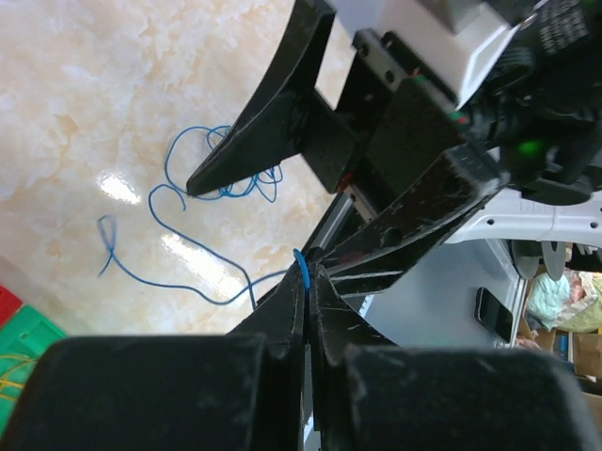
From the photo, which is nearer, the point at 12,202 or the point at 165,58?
the point at 12,202

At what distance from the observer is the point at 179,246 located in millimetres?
383

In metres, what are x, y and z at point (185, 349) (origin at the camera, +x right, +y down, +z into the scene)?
(-0.011, 0.011, 0.034)

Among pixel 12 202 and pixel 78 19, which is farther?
pixel 78 19

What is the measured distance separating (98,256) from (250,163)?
20.2cm

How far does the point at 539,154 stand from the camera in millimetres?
214

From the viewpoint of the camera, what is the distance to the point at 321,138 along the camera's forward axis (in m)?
0.219

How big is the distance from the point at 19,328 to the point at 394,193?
0.887 ft

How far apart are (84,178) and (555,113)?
14.20 inches

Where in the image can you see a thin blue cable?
[305, 274]

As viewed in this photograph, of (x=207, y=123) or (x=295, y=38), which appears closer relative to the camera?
(x=295, y=38)

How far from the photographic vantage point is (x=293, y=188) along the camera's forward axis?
1.606ft

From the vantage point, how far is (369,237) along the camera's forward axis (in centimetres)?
16.2

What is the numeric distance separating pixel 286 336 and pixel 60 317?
1.036 ft

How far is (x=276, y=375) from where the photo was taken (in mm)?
44

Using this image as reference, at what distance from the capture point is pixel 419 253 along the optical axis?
0.178 metres

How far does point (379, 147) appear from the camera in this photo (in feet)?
0.595

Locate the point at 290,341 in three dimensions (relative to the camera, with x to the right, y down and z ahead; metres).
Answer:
(-0.003, 0.023, 0.073)
